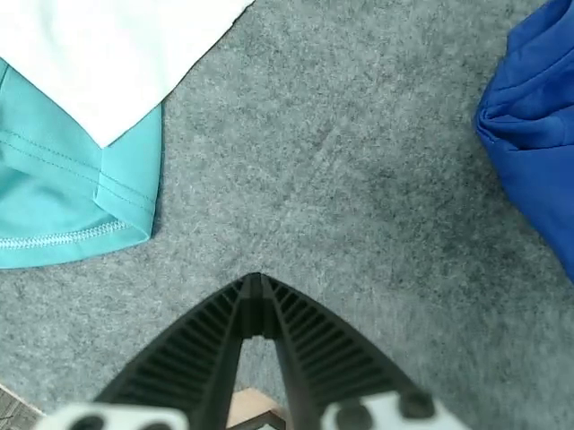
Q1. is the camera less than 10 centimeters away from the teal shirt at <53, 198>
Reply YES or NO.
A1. NO

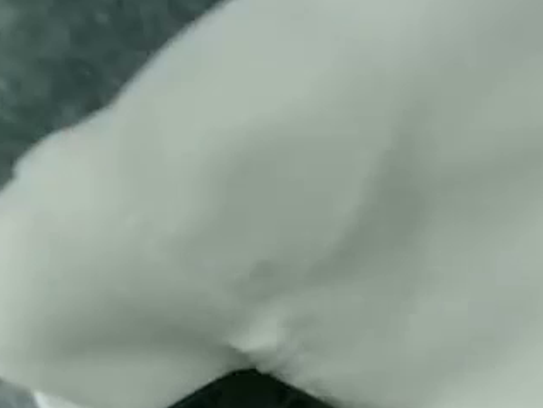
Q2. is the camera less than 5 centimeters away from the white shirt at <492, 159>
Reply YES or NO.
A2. NO

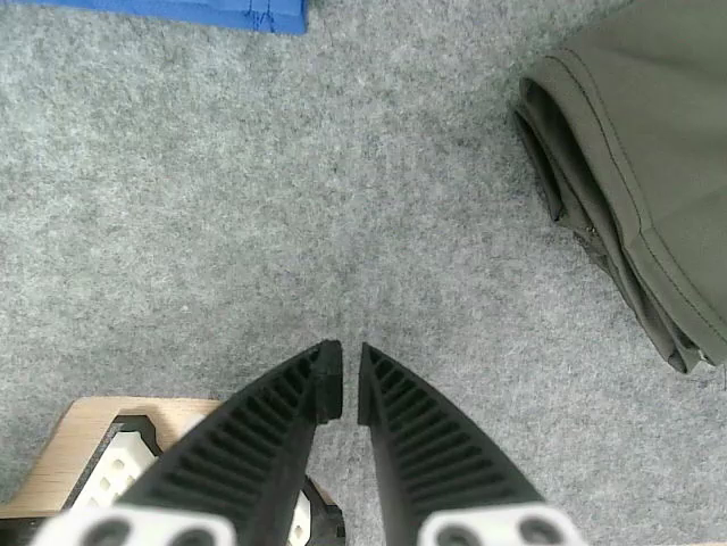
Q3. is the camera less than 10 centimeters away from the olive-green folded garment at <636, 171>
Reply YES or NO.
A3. NO

